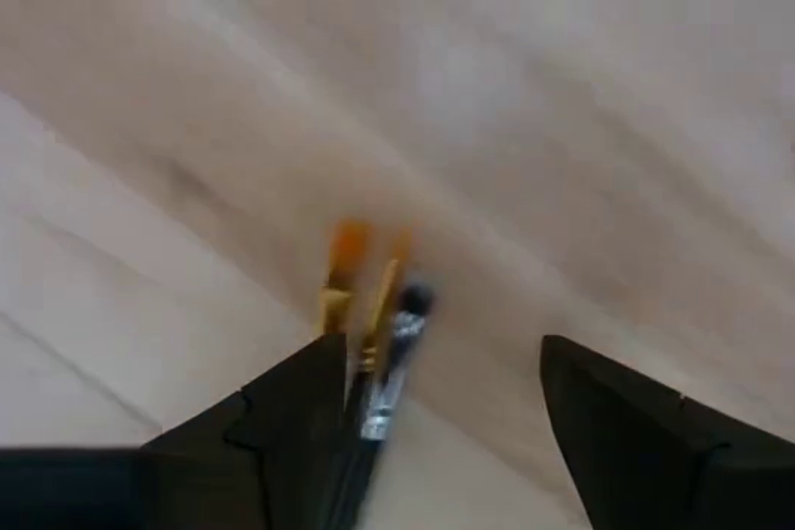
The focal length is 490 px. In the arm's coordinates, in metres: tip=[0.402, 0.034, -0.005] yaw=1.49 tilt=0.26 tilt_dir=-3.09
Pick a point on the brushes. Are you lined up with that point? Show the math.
Brushes: pixel (377, 350)
Where the gripper would land: (444, 343)
Gap right in the image ~ -0.017 m
Gap up in the image ~ -0.001 m
Image right, in the arm's axes = (cos(yaw), sin(yaw)) = (cos(1.49), sin(1.49)) = (0.081, 0.997)
Image up, in the arm's axes = (-sin(yaw), cos(yaw)) = (-0.997, 0.081)
Move = gap right * image right + gap up * image up = -0.017 * (0.081, 0.997) + (-0.001) * (-0.997, 0.081) = (0.000, -0.017) m
New position = tip + move = (0.402, 0.034) + (0.000, -0.017) = (0.402, 0.017) m
Length of the move = sqrt(0.000**2 + (-0.017)**2) = 0.017 m
Lined up (within 0.02 m)? 0.017 < 0.02, so yes
